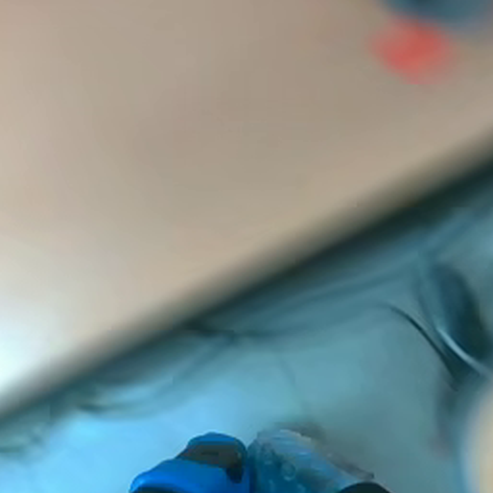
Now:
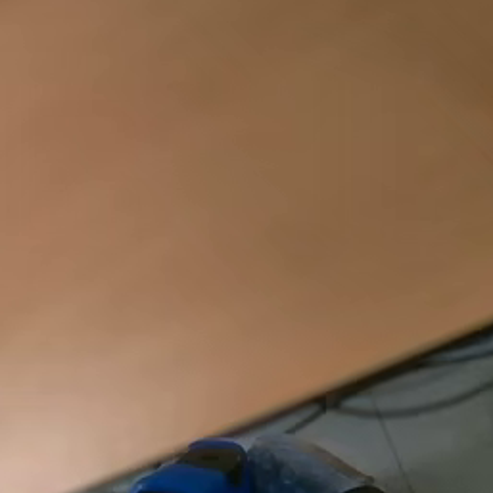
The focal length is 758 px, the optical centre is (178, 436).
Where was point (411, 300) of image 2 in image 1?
[266, 196]
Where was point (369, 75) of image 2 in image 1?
out of view
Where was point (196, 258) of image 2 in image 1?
[42, 168]
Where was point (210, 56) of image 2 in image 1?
out of view
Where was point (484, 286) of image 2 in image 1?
[337, 177]
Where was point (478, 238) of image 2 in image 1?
[328, 126]
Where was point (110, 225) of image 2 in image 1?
out of view
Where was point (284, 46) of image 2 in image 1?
out of view
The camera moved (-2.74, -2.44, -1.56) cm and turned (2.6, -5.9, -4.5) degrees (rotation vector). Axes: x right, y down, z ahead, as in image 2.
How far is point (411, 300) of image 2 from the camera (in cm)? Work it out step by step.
Same point in image 1: (266, 196)
Lens distortion: small
Corrected for the turn = (266, 196) rotated by (-2.6, 5.9, 4.5) degrees = (362, 240)
Shift in y = 240 - 300 = -60 px
Pixels from centre = 240 - 436 = -196 px
Depth = (focal length * move down - pixels from centre * move ahead) / shift = (758 * (-2.44) - (-196) * (-1.56)) / (-60) = (-1849.52 - 305.76) / (-60) = -2155.28 / (-60) = 35.9 cm
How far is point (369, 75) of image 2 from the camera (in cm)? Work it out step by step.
Same point in image 1: out of view, so can't triangulate
Depth: about 35.1 cm
